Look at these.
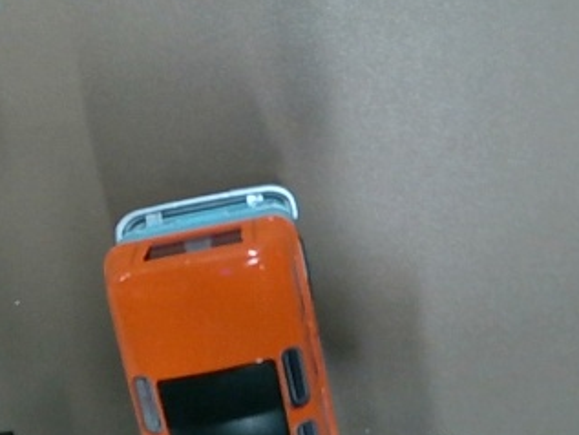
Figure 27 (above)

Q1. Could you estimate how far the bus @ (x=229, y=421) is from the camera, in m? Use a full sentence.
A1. Seen from the camera, the bus @ (x=229, y=421) lies at a depth of 0.160 m.

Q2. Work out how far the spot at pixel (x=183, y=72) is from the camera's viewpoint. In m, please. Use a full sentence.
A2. The scene depth at the spot at pixel (x=183, y=72) is 0.199 m.

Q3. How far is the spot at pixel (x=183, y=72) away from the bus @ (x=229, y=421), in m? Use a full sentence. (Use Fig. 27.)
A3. Going straight from the spot at pixel (x=183, y=72) to the bus @ (x=229, y=421) covers 0.097 m.

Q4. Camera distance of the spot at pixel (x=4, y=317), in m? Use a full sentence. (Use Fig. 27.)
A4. The z-distance from the camera to the spot at pixel (x=4, y=317) is 0.210 m.

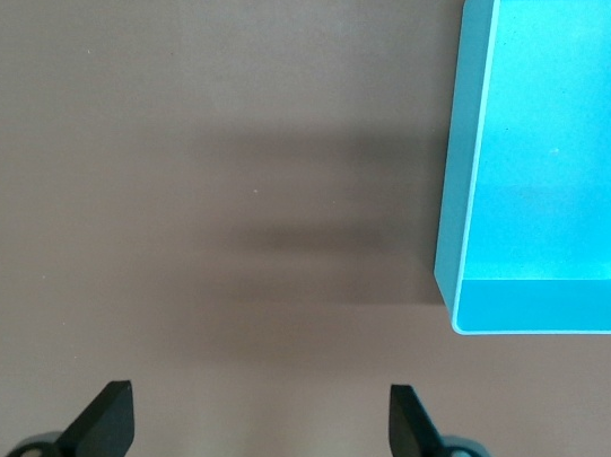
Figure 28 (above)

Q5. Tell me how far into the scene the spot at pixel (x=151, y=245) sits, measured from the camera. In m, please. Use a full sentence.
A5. The depth of the spot at pixel (x=151, y=245) is 0.500 m.

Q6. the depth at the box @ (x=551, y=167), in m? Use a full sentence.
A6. The box @ (x=551, y=167) is at a depth of 0.475 m.

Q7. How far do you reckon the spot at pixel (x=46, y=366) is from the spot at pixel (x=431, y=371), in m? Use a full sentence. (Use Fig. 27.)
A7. The spot at pixel (x=431, y=371) lies at a distance from the spot at pixel (x=46, y=366) of about 0.117 m.

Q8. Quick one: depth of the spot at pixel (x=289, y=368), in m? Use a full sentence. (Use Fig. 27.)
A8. The spot at pixel (x=289, y=368) sits 0.160 m from the camera.

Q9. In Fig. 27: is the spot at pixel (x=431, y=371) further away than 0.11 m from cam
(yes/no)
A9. yes

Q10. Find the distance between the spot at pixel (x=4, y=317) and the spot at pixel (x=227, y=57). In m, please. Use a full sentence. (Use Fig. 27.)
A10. The Euclidean distance from the spot at pixel (x=4, y=317) to the spot at pixel (x=227, y=57) measures 0.101 m.

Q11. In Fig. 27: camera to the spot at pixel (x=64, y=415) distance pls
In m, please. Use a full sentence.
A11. The spot at pixel (x=64, y=415) lies at roughly 0.216 m from the camera.

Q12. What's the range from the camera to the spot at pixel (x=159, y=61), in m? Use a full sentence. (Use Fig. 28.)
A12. Seen from the camera, the spot at pixel (x=159, y=61) lies at a depth of 0.437 m.

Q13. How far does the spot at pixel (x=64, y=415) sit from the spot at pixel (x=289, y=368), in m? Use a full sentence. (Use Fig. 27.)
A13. The spot at pixel (x=289, y=368) and the spot at pixel (x=64, y=415) are 0.093 m apart.

